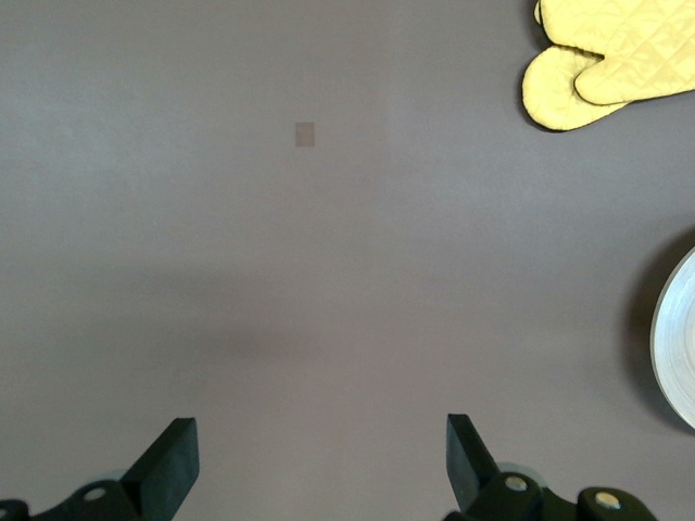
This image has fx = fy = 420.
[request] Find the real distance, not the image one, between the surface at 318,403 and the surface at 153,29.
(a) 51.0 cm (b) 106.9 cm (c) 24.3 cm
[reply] (a) 51.0 cm
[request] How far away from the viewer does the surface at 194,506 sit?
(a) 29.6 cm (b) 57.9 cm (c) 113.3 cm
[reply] (b) 57.9 cm
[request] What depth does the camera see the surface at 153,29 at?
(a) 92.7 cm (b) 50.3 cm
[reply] (b) 50.3 cm
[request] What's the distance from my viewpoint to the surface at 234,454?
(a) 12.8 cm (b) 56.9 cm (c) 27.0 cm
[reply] (b) 56.9 cm
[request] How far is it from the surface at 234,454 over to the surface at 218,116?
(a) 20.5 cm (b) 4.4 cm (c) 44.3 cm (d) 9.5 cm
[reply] (c) 44.3 cm
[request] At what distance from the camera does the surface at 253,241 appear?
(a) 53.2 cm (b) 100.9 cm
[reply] (a) 53.2 cm
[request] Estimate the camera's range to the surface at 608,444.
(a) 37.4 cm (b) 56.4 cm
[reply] (b) 56.4 cm
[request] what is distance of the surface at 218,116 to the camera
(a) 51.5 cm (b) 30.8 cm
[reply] (a) 51.5 cm
